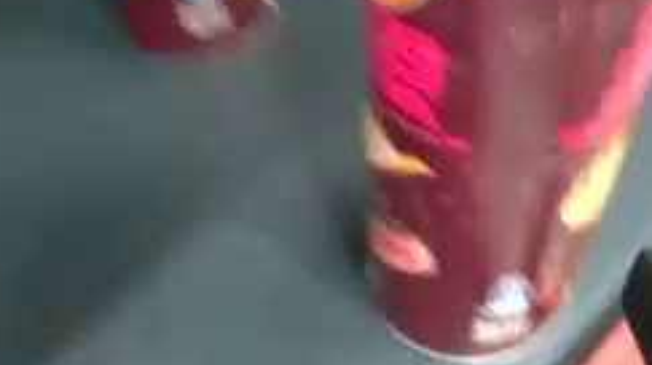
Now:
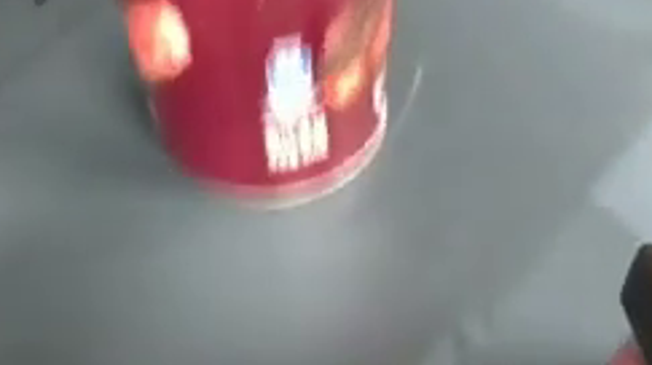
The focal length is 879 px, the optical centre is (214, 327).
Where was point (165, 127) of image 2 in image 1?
[118, 10]
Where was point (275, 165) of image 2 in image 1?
[191, 37]
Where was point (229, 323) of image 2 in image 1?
[155, 138]
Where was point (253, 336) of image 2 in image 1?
[170, 146]
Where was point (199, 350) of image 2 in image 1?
[134, 154]
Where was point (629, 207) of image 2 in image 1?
hidden
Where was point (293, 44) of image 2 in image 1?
out of view
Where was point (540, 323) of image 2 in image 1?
[356, 139]
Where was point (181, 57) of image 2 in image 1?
out of view
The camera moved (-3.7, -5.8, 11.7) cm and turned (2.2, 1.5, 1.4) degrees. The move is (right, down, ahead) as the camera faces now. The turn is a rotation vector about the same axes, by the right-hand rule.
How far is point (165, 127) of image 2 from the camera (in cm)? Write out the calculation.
In image 1: (118, 10)
Lens distortion: small
Without the rotation = (118, 10) rotated by (-2.2, -1.5, -1.4) degrees = (89, 49)
Disparity in y = 49 − 127 = -78 px
Pixels from centre = 49 − 327 = -278 px
Depth = (focal length × move down − pixels from centre × move ahead) ÷ disparity = (879 × (-5.8) − (-278) × 11.7) ÷ (-78) = (-5098.2 − (-3252.6)) ÷ (-78) = -1845.6 ÷ (-78) = 23.7 cm
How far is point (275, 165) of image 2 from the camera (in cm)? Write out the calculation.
In image 1: (191, 37)
Lens distortion: small
Without the rotation = (191, 37) rotated by (-2.2, -1.5, -1.4) degrees = (162, 75)
Disparity in x = 162 − 275 = -113 px
Pixels from centre = 162 − 214 = -52 px
Depth = (focal length × move right − pixels from centre × move ahead) ÷ disparity = (879 × (-3.7) − (-52) × 11.7) ÷ (-113) = (-3252.3 − (-608.4)) ÷ (-113) = -2643.9 ÷ (-113) = 23.4 cm
